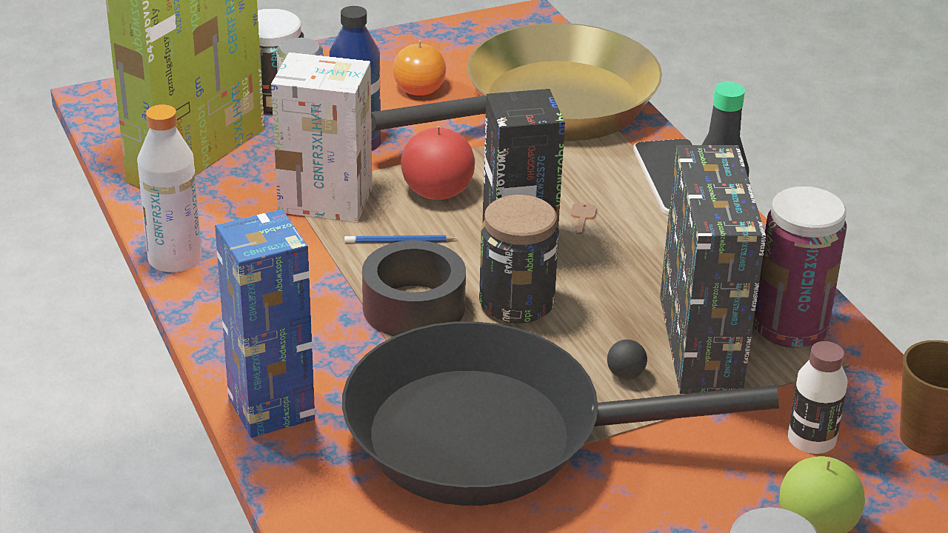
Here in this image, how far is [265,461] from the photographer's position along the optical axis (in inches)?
64.20

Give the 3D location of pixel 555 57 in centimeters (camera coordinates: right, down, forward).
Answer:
(10.4, -26.9, 225.0)

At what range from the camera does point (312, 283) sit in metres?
1.859

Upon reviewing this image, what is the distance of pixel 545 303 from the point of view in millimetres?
1800

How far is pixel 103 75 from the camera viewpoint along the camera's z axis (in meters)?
3.969

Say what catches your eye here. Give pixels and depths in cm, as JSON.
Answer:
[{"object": "bottle", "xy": [818, 400], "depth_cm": 161.9}]

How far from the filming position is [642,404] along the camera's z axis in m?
1.626

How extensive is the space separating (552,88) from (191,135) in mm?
472

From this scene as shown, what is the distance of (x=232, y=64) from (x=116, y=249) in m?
1.484

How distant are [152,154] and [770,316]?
25.66 inches

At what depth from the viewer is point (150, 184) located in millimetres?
1808

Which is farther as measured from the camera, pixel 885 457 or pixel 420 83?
pixel 420 83

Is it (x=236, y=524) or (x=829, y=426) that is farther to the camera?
(x=236, y=524)

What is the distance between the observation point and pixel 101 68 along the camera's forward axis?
13.103ft

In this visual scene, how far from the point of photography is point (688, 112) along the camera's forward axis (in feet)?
12.763

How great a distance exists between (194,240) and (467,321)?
0.330m

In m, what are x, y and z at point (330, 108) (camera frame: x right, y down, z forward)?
(-0.153, -0.169, 1.869)

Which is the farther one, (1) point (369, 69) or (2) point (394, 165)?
(2) point (394, 165)
